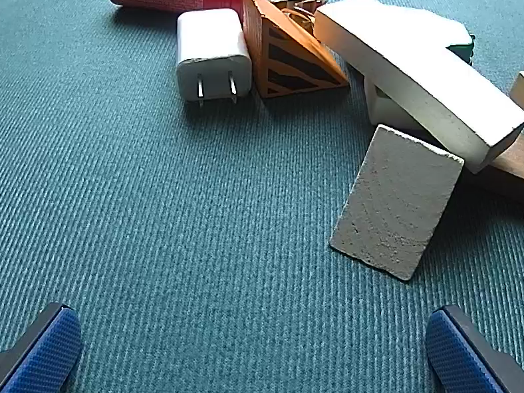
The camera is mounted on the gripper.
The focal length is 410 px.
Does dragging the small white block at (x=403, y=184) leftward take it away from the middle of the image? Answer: No.
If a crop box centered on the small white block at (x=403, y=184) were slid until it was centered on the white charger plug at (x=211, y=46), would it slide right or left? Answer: Left.
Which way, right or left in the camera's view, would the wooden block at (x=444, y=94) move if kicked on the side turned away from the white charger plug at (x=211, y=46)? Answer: Left.
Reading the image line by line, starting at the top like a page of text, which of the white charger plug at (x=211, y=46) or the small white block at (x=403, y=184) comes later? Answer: The small white block.
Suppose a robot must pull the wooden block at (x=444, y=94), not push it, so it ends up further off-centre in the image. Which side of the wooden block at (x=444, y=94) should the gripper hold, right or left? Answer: Right.
